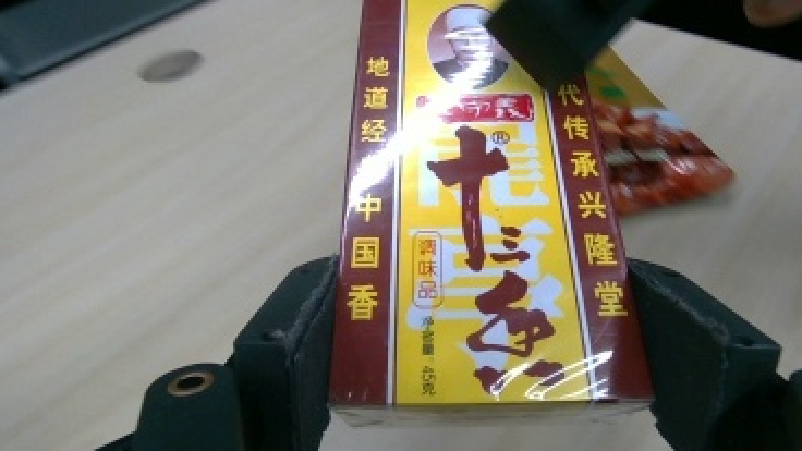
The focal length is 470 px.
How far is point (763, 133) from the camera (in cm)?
26.6
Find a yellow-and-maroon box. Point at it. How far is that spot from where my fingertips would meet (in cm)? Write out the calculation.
Where the fingertips would meet: at (480, 293), depth ≈ 11.4 cm
Yellow-and-maroon box: at (487, 325), depth ≈ 8.0 cm
Ahead = object depth - fingertip depth = 8.0 - 11.4 = -3.4 cm
Right of the fingertips ≈ -0.2 cm
Down from the fingertips ≈ 0.3 cm
Distance = sqrt(ahead^2 + right^2 + down^2) = sqrt((-3.4)^2 + (-0.2)^2 + 0.3^2) = 3.4 cm
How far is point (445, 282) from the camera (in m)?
0.083
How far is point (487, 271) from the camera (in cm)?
8.4
